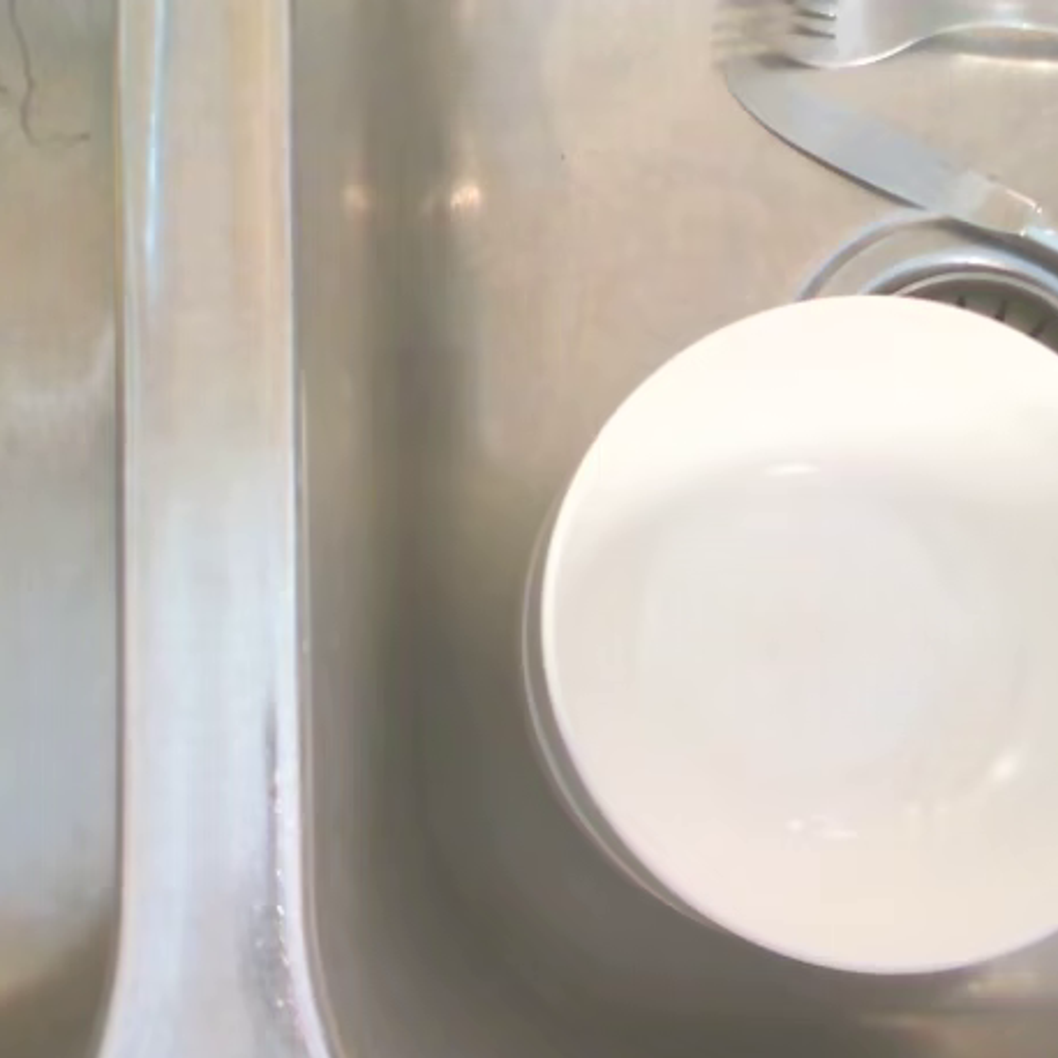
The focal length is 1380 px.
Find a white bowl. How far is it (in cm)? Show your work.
Pixel: (862, 606)
Edges: (863, 299), (863, 969)
Apparent size = 969 - 299 = 670 px
Physical size ~ 13.8 cm
Distance = focal length * physical size / apparent size = 1380 * 13.8 / 670 = 28.4 cm
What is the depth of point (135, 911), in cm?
20.9
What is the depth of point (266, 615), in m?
0.215
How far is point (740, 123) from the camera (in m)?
0.404
